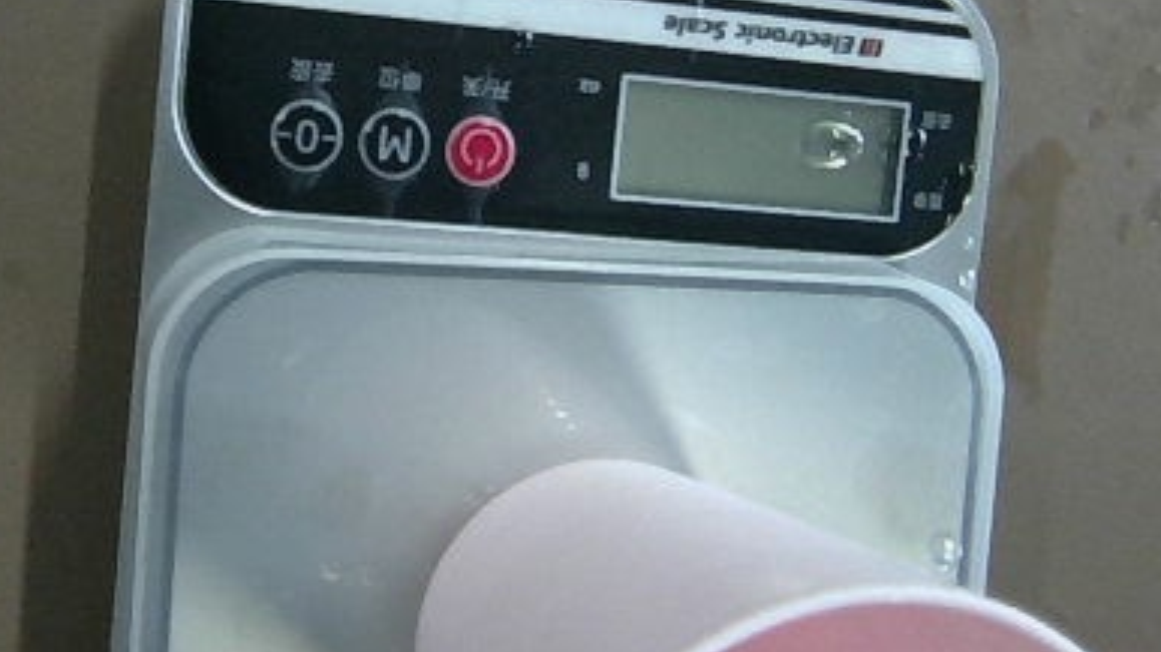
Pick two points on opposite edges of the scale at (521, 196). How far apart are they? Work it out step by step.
Actual size: about 14.5 cm
Opposite edges: (137, 378), (998, 449)
Size in the image = sqrt((998 - 137)^2 + (449 - 378)^2) = 864 px
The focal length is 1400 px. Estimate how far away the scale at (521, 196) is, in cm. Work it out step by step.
Distance = focal length * actual size / size in the image = 1400 * 14.5 / 864 = 23.5 cm
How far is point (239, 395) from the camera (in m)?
0.212
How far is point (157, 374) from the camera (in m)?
0.209
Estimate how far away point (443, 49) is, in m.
0.229
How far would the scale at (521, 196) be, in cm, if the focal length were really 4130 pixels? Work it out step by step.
Distance = focal length * actual size / size in the image = 4130 * 14.5 / 864 = 69.3 cm
